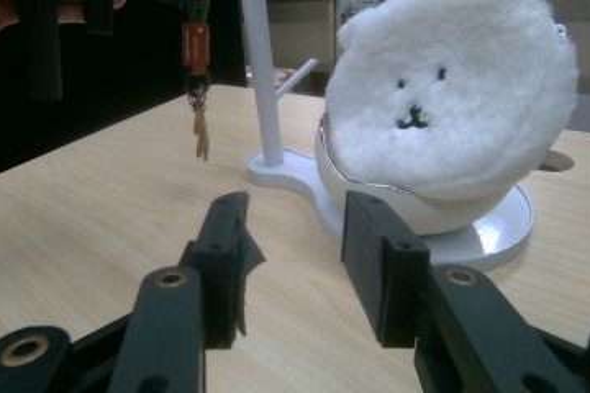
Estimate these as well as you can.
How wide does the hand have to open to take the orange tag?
roughly 2.2 centimetres
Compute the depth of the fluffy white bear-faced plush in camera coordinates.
roughly 19.4 centimetres
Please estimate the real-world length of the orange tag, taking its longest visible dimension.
roughly 3.9 centimetres
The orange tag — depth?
roughly 28.4 centimetres
